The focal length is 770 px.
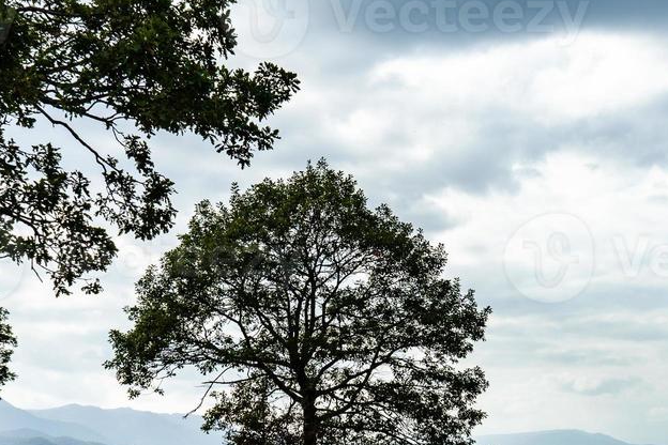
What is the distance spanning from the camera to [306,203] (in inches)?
1041

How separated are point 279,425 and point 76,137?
1655 cm

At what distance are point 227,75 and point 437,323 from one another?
1638 cm

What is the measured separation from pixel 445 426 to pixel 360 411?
2.91 metres

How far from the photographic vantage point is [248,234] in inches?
1033

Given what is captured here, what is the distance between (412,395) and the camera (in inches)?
1000

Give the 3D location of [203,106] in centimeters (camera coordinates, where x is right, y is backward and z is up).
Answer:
(-174, -1048, 152)

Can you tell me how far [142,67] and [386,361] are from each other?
57.3 feet

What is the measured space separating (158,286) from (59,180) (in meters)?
15.3

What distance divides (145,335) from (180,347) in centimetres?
131

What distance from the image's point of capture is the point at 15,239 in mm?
11175

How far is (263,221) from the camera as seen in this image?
26.2m

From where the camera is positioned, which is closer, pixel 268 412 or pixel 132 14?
pixel 132 14

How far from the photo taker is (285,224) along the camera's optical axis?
2608 centimetres

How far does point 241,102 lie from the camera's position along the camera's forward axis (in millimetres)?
11174

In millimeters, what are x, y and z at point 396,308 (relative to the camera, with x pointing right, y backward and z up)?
(2131, -25899, -2999)

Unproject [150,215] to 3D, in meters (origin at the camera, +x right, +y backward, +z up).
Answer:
(-2.75, -11.56, 0.07)

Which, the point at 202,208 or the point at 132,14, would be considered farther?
the point at 202,208

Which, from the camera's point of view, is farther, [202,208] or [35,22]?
[202,208]

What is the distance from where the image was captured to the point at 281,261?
25993 mm

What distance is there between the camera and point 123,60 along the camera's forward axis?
32.8 feet
